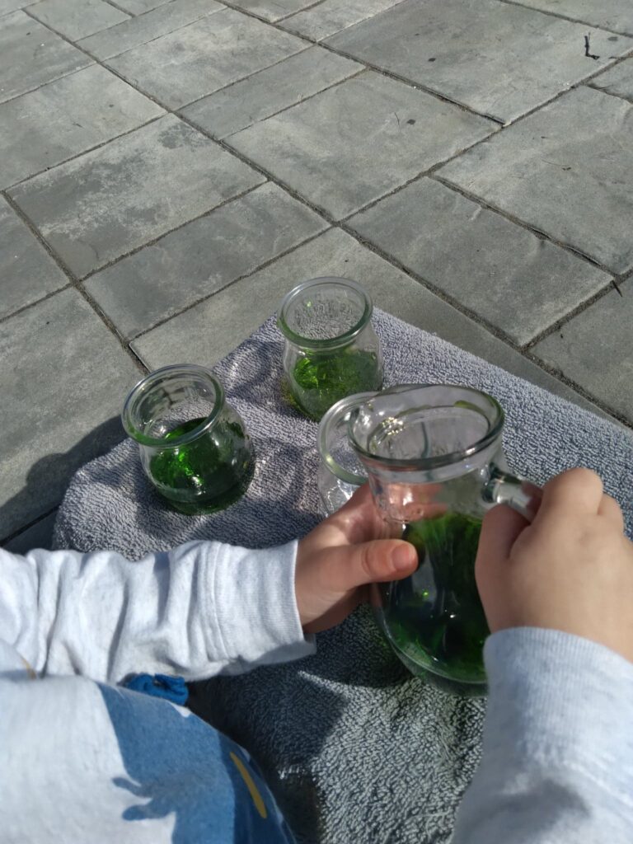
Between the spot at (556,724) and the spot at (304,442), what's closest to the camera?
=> The spot at (556,724).
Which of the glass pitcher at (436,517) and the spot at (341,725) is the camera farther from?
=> The spot at (341,725).
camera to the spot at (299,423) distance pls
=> Approximately 31.3 inches.
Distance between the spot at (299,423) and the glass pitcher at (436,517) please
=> Approximately 10.8 inches.
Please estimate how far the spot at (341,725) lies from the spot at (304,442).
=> Approximately 8.7 inches.
